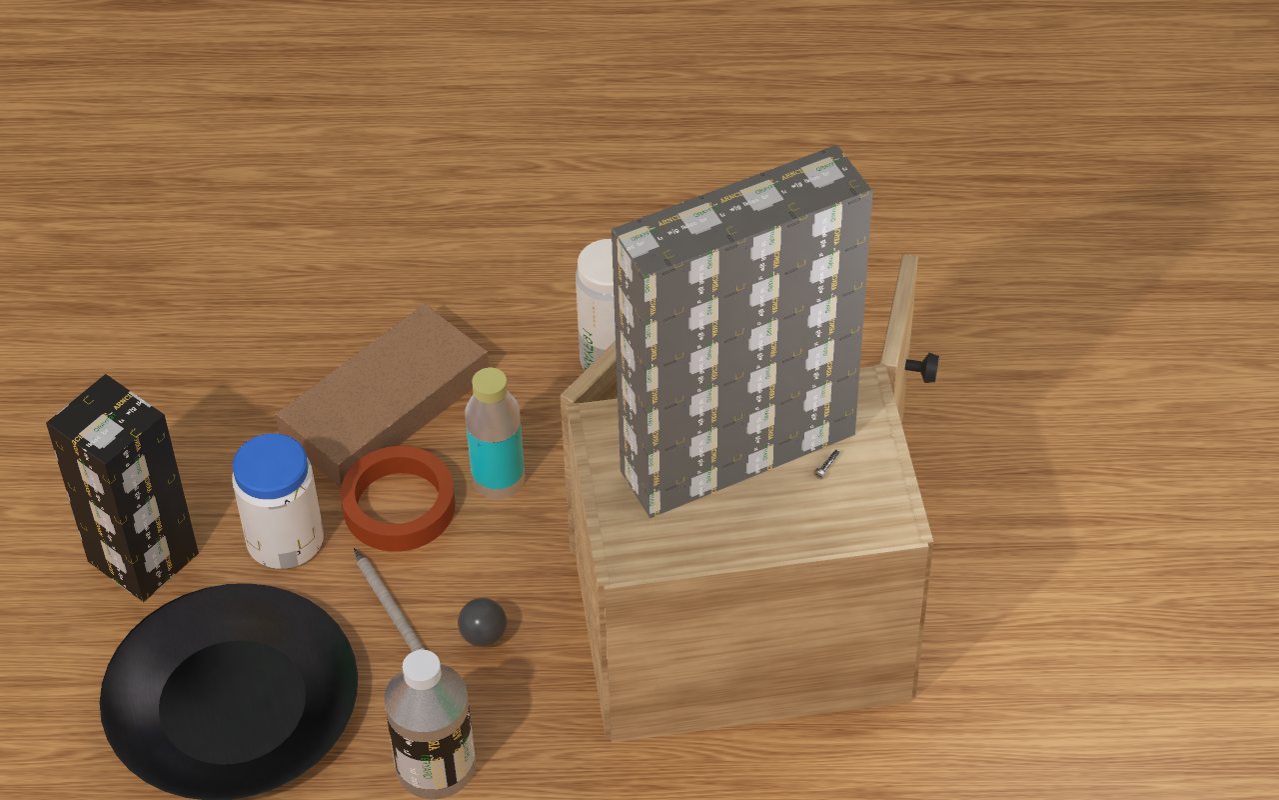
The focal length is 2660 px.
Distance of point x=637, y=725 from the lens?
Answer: approximately 2.23 m
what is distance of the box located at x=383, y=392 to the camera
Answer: approximately 2.45 m
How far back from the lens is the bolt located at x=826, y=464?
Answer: approximately 2.14 m
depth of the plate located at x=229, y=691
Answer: approximately 2.28 m
